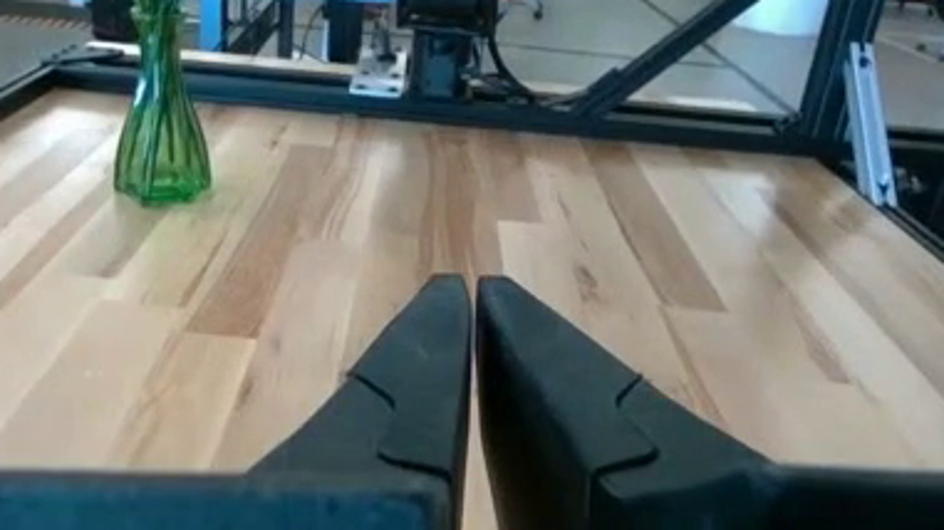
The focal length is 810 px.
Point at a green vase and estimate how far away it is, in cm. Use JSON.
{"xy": [164, 167], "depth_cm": 55.9}
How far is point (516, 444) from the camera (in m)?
0.082
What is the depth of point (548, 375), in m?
0.076
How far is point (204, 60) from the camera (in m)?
0.854
